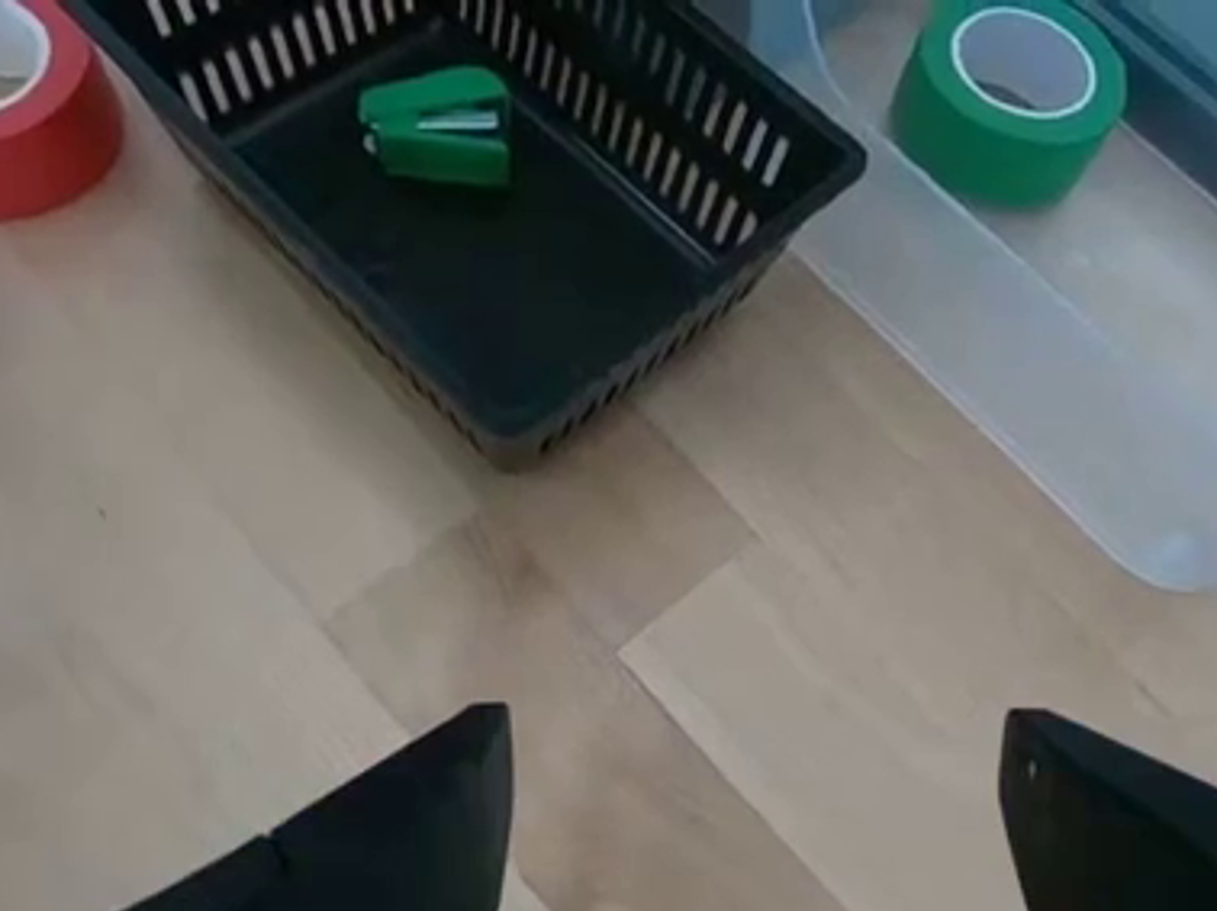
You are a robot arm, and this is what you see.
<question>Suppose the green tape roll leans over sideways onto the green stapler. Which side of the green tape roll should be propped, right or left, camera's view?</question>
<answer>left</answer>
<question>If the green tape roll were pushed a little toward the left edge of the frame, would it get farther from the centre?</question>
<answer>no</answer>
